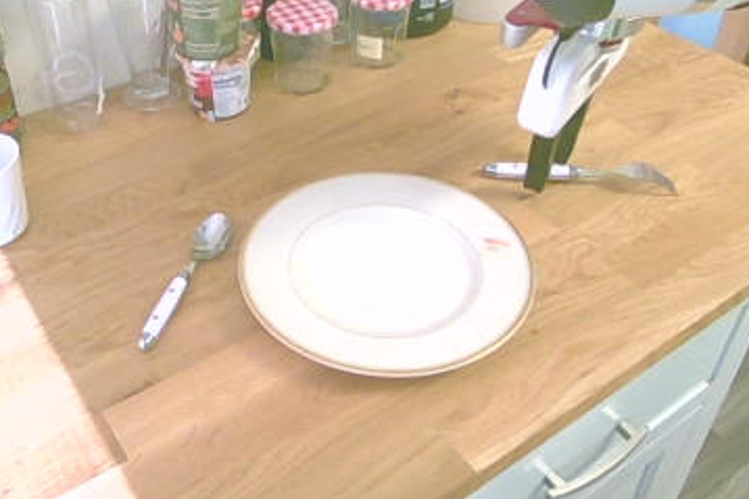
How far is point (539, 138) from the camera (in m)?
0.771
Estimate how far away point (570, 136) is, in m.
0.842
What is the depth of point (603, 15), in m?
0.581
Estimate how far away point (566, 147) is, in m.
0.850
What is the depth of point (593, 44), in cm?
71.0
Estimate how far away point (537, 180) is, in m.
0.805
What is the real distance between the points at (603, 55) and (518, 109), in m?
0.119
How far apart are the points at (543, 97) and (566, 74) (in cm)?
2.7
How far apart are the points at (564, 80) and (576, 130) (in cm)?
16.9
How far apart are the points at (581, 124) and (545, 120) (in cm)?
14.9
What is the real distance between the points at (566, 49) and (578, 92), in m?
0.058
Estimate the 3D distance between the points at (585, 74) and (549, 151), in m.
0.081
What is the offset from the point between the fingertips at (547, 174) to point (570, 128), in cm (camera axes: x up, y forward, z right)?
4.7, -0.5, 2.2
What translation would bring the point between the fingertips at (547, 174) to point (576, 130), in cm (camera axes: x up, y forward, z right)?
4.4, -0.8, 2.7
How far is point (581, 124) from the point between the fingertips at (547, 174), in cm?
6.0
